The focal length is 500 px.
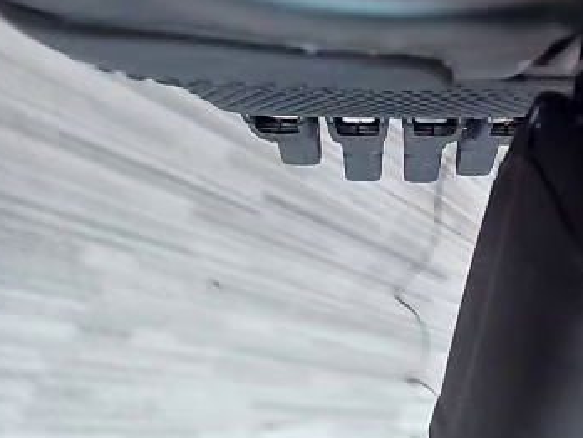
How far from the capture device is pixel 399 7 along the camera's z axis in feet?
0.137

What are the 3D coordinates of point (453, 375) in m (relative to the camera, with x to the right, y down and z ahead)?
(0.024, 0.023, 0.072)

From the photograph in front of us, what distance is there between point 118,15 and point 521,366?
52 millimetres

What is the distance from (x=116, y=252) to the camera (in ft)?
2.758

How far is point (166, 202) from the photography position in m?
0.835

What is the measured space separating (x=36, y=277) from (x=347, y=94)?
2.724ft

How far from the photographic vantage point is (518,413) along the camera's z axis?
0.161ft

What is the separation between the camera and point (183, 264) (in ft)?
2.972

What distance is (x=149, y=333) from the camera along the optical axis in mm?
942

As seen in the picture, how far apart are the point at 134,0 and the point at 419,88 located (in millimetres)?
29

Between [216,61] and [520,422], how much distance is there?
50 millimetres

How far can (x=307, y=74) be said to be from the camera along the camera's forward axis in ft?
0.183

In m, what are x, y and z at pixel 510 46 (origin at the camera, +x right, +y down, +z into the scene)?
(0.020, -0.016, 0.043)

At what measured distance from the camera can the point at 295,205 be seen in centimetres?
96.1

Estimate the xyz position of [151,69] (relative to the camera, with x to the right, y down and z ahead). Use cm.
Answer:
(-1.6, -1.7, 6.2)

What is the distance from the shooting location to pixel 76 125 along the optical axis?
2.389ft

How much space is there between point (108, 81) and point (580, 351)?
29.52 inches

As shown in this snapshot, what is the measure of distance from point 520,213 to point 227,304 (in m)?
0.972
